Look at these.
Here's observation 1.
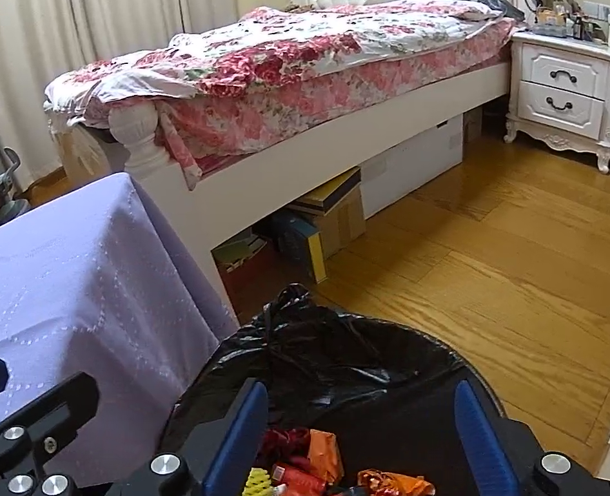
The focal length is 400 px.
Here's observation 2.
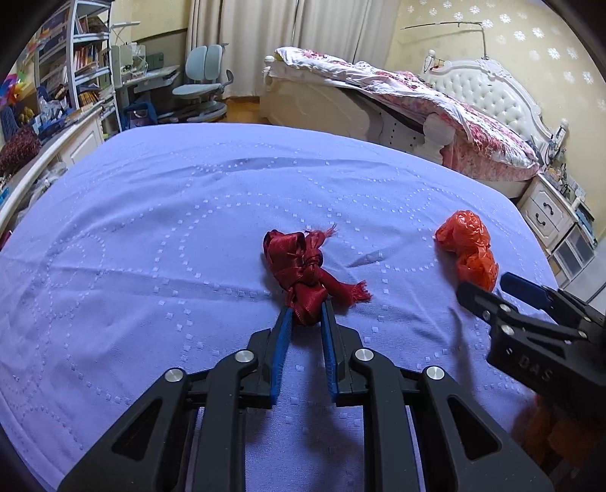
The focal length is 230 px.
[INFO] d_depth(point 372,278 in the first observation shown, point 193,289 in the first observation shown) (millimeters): 597
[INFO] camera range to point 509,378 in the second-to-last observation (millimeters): 742
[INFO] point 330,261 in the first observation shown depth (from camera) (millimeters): 1169
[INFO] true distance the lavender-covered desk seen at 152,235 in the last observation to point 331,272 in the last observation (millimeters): 137
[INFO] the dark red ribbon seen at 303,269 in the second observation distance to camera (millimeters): 124
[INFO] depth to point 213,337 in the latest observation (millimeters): 113
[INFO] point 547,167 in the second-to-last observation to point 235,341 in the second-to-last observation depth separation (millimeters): 1109
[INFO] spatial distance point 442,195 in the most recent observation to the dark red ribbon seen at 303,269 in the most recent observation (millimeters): 223
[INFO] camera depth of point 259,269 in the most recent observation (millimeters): 146
